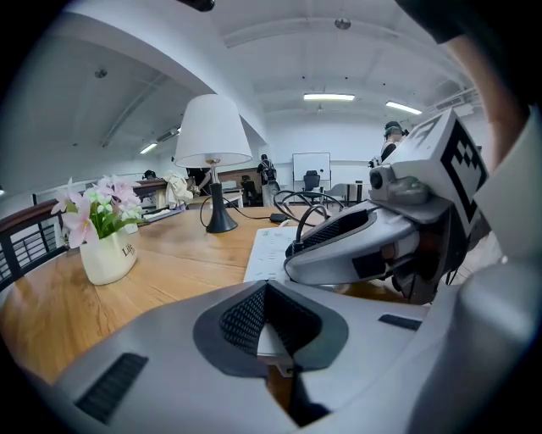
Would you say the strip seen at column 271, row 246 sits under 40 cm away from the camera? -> yep
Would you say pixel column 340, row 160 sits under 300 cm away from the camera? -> nope
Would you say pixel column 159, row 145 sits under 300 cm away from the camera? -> nope
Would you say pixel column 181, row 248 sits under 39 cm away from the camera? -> yep
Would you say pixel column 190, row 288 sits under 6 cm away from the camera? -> nope
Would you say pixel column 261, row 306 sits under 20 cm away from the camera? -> yep
